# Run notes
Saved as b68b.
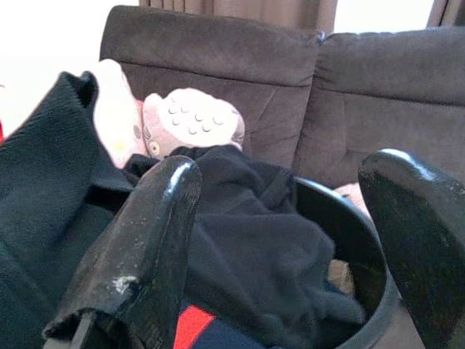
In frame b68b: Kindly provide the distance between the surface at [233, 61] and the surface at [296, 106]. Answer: Roughly 9.8 in in a straight line.
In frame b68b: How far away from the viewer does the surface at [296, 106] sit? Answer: Maybe 40.7 in.
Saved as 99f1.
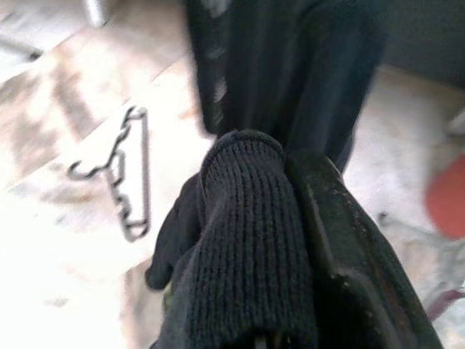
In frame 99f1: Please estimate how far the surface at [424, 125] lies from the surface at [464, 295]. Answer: The distance is about 26.1 in.
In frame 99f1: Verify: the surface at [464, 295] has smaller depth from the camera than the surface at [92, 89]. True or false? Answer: true
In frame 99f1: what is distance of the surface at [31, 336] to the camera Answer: Its depth is about 24.6 in.
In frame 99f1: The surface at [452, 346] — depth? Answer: The surface at [452, 346] sits about 26.7 in away.
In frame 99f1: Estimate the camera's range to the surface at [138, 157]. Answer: That's 32.5 in.
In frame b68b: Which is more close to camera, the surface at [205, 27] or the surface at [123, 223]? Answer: The surface at [123, 223] is nearer the lens.
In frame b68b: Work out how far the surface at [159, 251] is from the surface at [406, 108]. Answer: roughly 40.4 in
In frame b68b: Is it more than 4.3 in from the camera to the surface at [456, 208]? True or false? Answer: false
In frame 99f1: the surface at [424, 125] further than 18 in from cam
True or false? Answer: true
